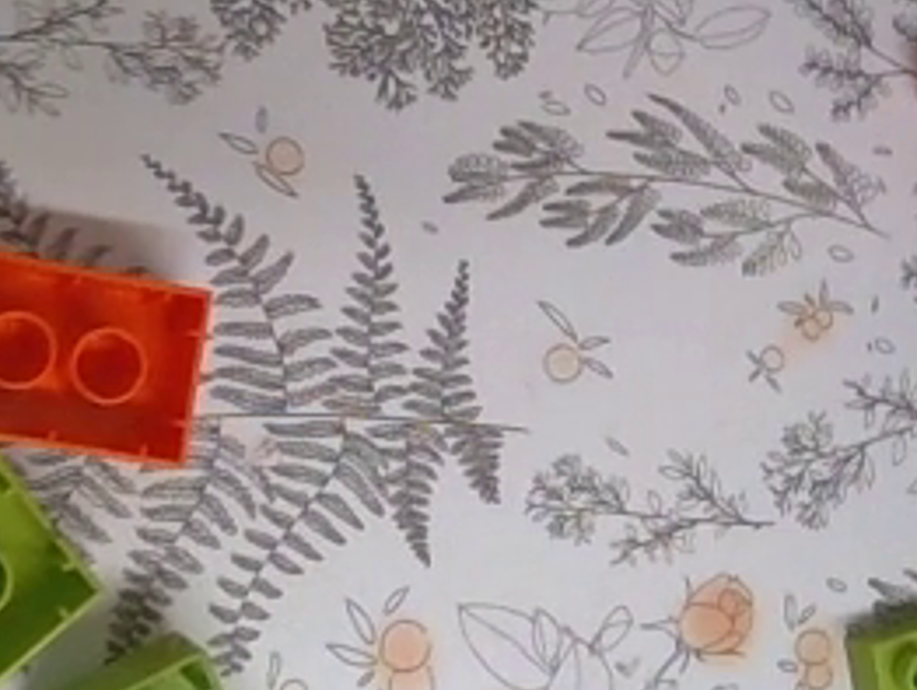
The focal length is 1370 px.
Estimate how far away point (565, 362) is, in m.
0.29
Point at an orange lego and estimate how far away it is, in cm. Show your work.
Pixel: (40, 352)
Edges: (46, 441), (77, 269)
Size in the image = √((77 - 46)² + (441 - 269)²) = 175 px
Actual size ≈ 3.0 cm
Distance = focal length · actual size / size in the image = 1370 · 3.0 / 175 = 23.5 cm
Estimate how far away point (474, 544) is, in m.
0.28
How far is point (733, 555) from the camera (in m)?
0.29
